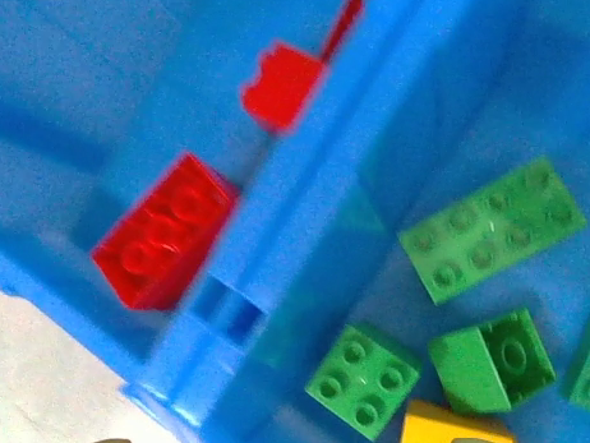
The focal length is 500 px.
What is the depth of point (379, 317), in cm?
22.6
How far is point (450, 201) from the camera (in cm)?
21.9
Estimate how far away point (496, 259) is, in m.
0.19
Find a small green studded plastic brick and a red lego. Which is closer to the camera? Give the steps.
Small green studded plastic brick: pixel (525, 211), depth ≈ 19.2 cm
Red lego: pixel (151, 255), depth ≈ 21.3 cm
Compare the depths: 19.2 < 21.3
Closer: small green studded plastic brick
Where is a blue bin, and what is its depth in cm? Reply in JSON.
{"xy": [42, 92], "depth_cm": 20.5}
